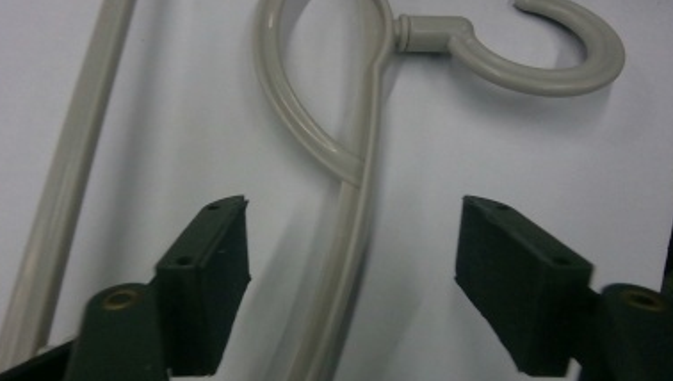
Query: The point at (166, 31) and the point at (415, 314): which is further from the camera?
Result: The point at (166, 31).
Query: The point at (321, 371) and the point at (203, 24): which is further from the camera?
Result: The point at (203, 24).
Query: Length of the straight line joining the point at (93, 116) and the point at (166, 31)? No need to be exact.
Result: 5cm.
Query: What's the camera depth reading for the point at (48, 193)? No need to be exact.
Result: 12cm.
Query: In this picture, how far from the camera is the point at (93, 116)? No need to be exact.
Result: 14cm.
